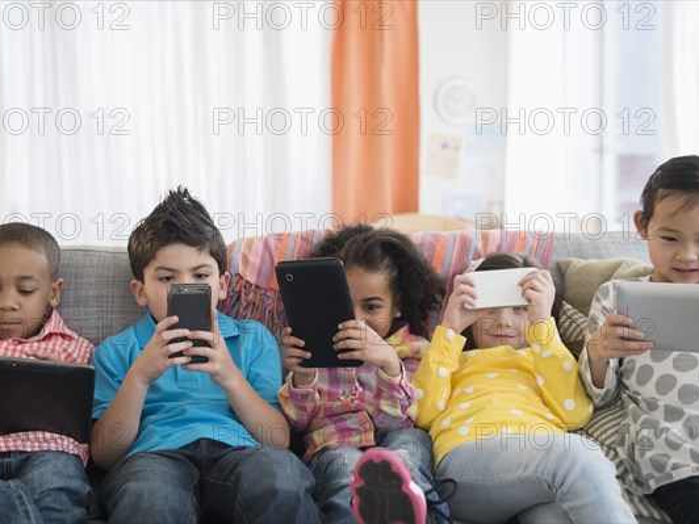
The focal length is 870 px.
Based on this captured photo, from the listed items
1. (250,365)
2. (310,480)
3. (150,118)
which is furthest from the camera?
(150,118)

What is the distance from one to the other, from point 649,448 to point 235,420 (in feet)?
2.60

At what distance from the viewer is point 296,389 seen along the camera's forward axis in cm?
170

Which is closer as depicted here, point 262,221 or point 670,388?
point 670,388

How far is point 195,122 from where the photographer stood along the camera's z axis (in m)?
4.17

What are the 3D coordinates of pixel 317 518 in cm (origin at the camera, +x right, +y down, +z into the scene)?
(-5, 44, 148)

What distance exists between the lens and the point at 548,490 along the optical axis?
154 centimetres

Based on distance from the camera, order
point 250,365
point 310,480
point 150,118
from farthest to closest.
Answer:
point 150,118
point 250,365
point 310,480

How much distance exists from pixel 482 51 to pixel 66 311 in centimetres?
298

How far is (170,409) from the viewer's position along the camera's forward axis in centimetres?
174

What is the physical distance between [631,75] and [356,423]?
2904mm

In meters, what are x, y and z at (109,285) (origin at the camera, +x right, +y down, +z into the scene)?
(-0.54, 0.05, 1.94)

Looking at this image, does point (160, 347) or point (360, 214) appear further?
point (360, 214)

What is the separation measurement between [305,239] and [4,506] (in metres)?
0.91

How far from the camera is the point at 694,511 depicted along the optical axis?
58.4 inches

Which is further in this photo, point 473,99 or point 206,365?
point 473,99

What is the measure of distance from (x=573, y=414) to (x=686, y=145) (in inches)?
82.0

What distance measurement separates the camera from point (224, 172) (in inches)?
166

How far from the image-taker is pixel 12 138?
3986 mm

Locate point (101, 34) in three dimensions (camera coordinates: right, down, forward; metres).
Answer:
(-1.15, -1.06, 4.04)

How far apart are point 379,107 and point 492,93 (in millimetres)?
571

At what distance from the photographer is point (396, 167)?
14.4 feet

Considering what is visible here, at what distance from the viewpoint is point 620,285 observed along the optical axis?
5.31ft
